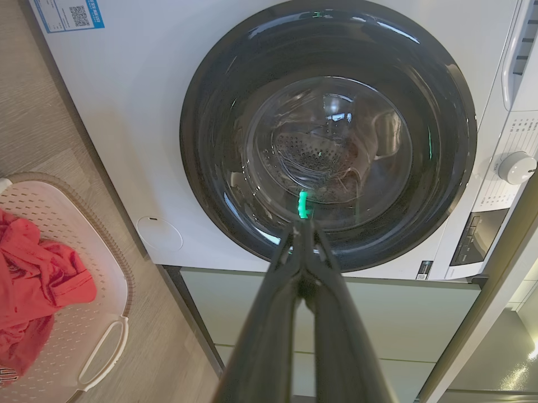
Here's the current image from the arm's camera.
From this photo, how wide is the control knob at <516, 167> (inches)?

approx. 1.9 in

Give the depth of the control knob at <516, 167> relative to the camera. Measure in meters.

approx. 0.421 m

